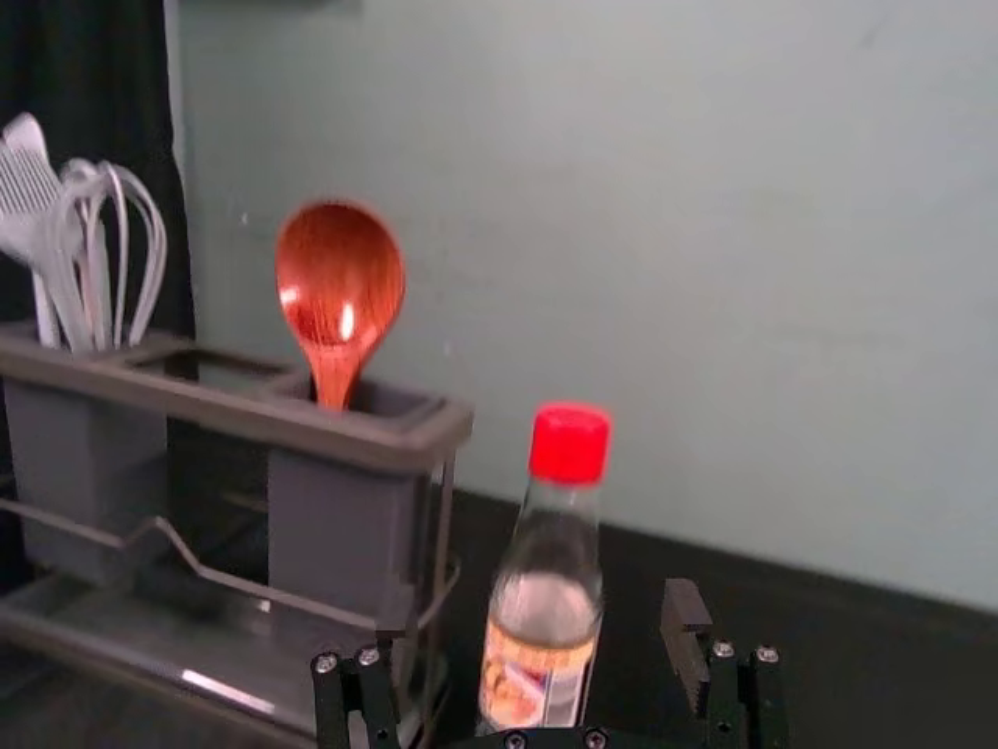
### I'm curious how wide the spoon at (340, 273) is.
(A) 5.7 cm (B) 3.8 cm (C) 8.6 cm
(A)

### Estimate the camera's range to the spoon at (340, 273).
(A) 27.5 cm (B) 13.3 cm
(A)

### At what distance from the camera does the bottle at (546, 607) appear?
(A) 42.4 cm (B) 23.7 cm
(B)

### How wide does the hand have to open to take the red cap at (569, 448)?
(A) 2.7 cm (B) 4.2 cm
(A)

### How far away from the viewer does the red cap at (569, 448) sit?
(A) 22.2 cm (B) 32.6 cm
(A)

